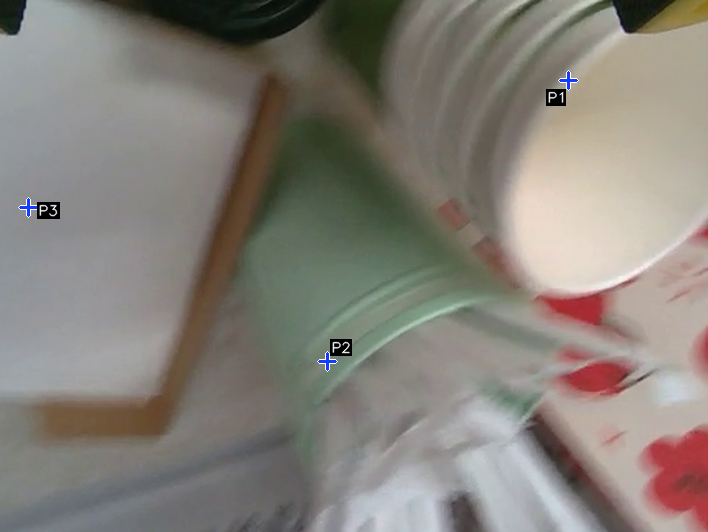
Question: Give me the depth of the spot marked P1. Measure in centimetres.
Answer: 14cm

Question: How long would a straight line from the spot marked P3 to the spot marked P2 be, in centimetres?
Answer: 15cm

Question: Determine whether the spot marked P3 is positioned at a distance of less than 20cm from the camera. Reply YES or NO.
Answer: NO

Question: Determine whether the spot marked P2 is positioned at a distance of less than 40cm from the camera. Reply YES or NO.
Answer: YES

